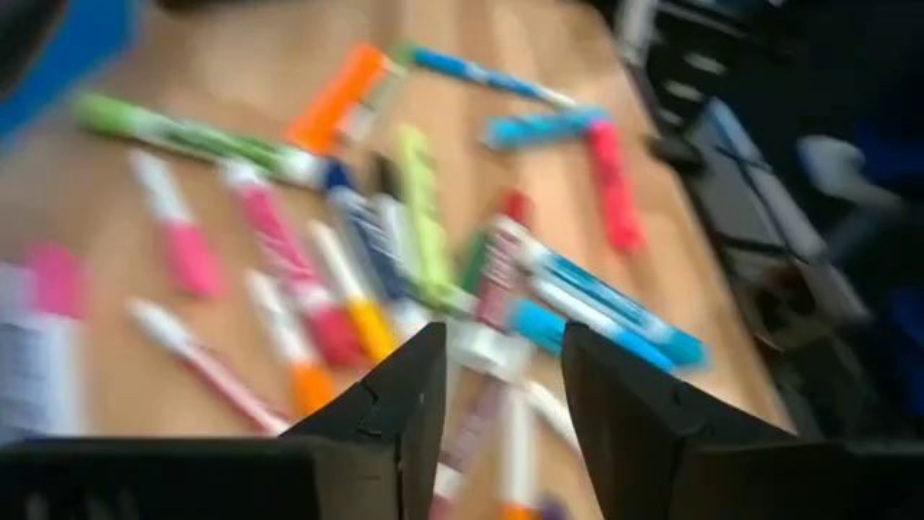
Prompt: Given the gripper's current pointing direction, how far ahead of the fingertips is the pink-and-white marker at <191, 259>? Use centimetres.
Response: 10.1 centimetres.

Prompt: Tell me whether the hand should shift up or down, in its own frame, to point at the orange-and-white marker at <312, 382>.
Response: Move the gripper down.

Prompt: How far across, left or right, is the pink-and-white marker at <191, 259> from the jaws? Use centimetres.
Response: Should be 13.4 centimetres left.

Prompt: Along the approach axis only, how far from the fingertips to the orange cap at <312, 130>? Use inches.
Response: I'd say 7.2 inches.

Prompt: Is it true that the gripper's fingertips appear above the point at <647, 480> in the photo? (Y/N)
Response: Y.

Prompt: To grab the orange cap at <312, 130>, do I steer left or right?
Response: It's left for the orange cap at <312, 130>.

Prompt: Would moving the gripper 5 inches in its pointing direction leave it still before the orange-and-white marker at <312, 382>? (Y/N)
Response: N.

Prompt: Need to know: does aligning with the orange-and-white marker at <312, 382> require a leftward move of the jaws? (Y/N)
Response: Y.

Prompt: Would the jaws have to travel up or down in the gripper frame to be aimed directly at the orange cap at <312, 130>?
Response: You'd move up.

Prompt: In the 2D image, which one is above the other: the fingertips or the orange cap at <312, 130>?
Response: The orange cap at <312, 130> appears above the fingertips in the 2D image.

